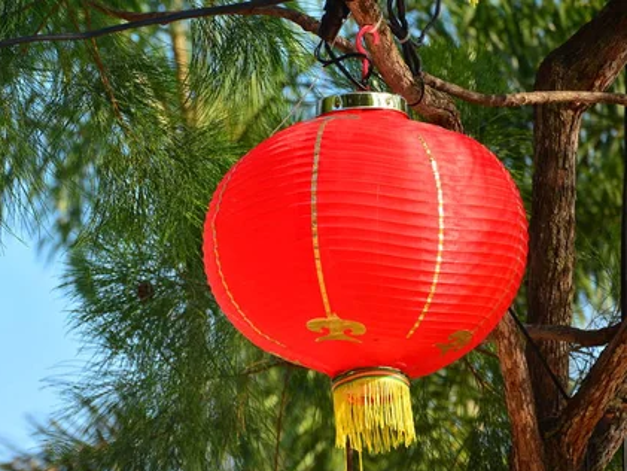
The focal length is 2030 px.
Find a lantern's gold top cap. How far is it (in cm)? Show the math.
Pixel: (364, 102)
Opposite edges: (322, 102), (405, 102)
Size in the image = 405 - 322 = 83 px
Actual size ~ 8.9 cm
Distance = focal length * actual size / size in the image = 2030 * 8.9 / 83 = 217.7 cm
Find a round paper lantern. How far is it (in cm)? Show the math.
Pixel: (365, 254)
Opposite edges: (332, 99), (407, 441)
Size in the image = sqrt((407 - 332)**2 + (441 - 99)**2) = 350 px
Actual size ~ 35.6 cm
Distance = focal length * actual size / size in the image = 2030 * 35.6 / 350 = 206.5 cm
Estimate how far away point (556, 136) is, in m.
2.832
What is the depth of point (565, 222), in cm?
281.8
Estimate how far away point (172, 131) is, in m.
2.924
